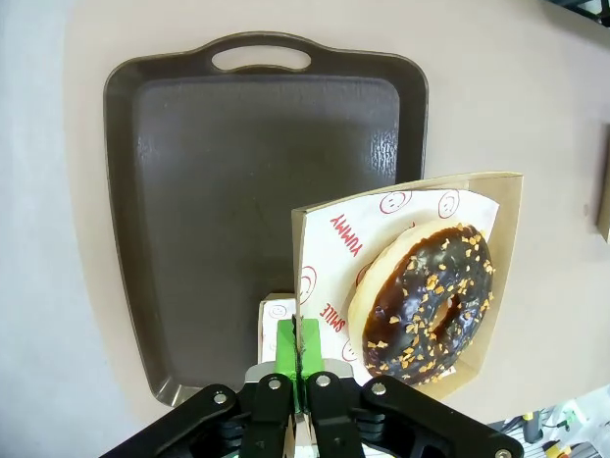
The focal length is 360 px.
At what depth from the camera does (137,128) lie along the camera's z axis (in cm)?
30.1

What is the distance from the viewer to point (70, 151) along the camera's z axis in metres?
0.307

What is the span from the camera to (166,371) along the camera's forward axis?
38.7cm

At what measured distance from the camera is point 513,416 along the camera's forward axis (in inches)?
17.91

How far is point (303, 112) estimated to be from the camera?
0.303 meters

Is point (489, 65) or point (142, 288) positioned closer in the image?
point (489, 65)

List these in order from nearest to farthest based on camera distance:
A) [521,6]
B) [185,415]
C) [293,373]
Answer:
[185,415] → [293,373] → [521,6]

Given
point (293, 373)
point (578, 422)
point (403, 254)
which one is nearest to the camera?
point (293, 373)

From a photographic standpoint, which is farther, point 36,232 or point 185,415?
point 36,232

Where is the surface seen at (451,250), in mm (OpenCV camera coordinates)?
(60, 9, 138)

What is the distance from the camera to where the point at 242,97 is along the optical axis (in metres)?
0.297

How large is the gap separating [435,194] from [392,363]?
0.074 metres

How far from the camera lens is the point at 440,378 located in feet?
0.595

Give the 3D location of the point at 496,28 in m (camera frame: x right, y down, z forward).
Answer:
(0.193, -0.202, 0.281)

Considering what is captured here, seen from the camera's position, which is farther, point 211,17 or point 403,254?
point 211,17

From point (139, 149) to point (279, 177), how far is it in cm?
13.8

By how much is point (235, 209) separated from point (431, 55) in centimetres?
23.6

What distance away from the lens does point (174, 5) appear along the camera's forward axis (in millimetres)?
268

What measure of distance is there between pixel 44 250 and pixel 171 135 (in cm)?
25.0

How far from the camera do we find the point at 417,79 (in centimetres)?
27.7

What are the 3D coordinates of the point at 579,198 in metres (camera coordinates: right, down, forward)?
(0.333, -0.037, 0.339)

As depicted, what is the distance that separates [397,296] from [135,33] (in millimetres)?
322

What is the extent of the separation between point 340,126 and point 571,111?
274 millimetres
